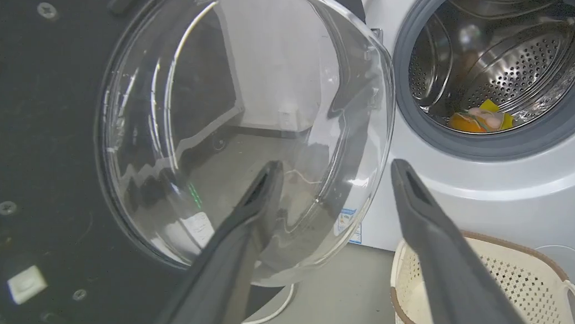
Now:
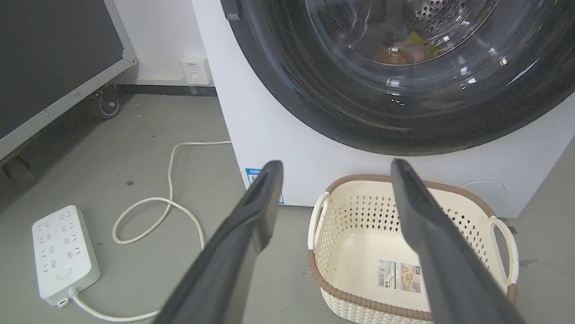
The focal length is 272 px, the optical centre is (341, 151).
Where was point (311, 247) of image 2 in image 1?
[393, 284]
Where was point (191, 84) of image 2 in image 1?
[283, 129]
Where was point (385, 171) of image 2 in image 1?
[459, 225]
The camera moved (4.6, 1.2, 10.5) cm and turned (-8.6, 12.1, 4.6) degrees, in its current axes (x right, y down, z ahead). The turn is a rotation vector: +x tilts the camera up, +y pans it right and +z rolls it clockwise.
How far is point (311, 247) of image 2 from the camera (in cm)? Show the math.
In image 1: (393, 284)
Lens distortion: small
Corrected for the turn = (393, 284) rotated by (8.6, -12.1, -4.6) degrees = (342, 232)
Parallax in x = 342 − 311 = 31 px
Pixels from centre = 342 − 341 = 1 px
Depth = (focal length × move right − pixels from centre × move ahead) / parallax = (272 × 4.6 − 1 × 10.5) / 31 = (1251.2 − 10.5) / 31 = 1240.7 / 31 = 40.0 cm
